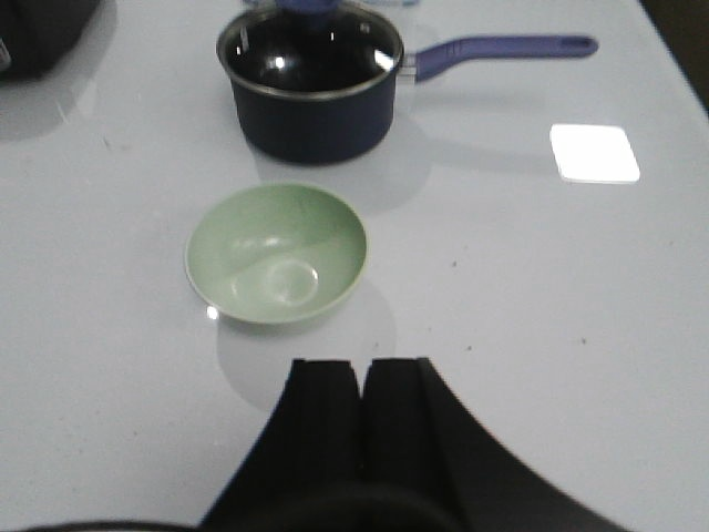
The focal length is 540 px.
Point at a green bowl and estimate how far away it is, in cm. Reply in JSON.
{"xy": [277, 254], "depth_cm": 47.1}
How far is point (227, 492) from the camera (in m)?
0.076
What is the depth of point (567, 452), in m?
0.368
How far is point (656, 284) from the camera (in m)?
0.455
